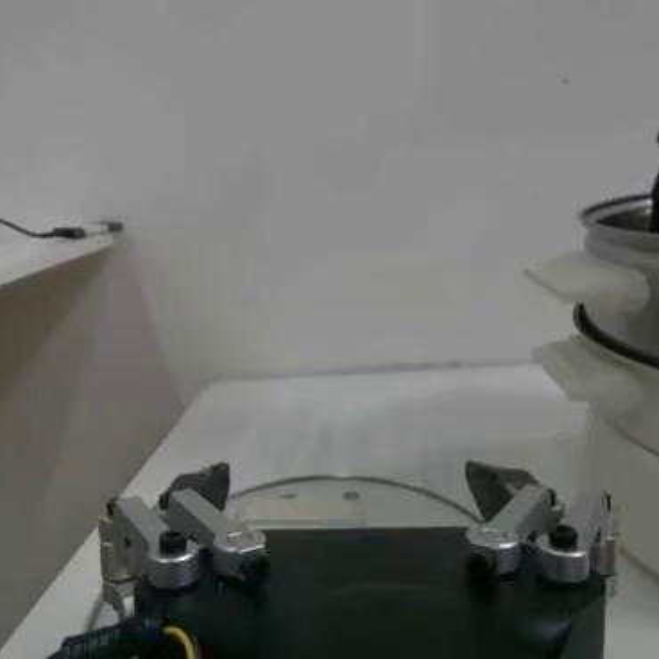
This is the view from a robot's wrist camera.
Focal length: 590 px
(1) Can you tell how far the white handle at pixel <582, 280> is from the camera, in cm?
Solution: 33.6
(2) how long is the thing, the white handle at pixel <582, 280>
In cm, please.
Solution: 7.8
